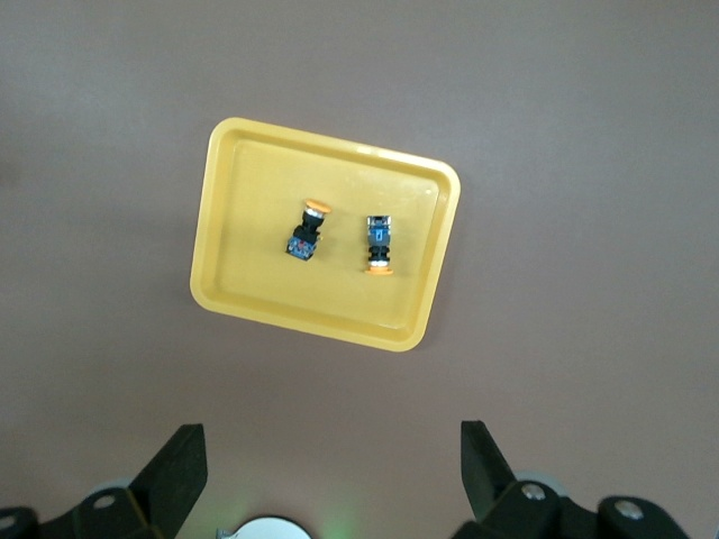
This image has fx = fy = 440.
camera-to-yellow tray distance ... 59.0 cm.
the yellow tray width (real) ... 32.9 cm.
